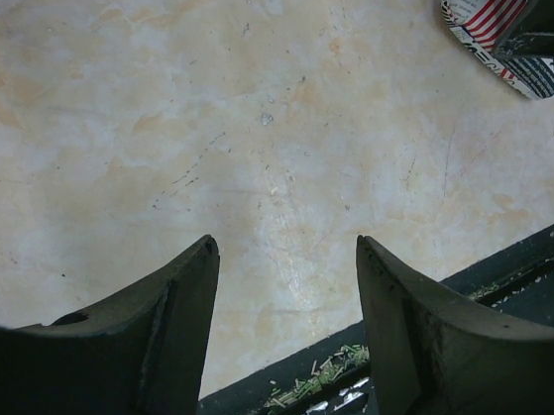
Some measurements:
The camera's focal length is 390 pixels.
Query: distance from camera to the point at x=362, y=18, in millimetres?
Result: 306
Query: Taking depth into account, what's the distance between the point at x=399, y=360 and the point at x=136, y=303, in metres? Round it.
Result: 0.06
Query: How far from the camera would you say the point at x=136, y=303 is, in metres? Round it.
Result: 0.09
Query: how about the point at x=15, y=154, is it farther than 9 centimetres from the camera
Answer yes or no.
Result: yes
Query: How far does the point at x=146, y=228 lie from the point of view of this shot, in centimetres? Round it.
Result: 24
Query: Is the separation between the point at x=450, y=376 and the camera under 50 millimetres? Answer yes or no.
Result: no
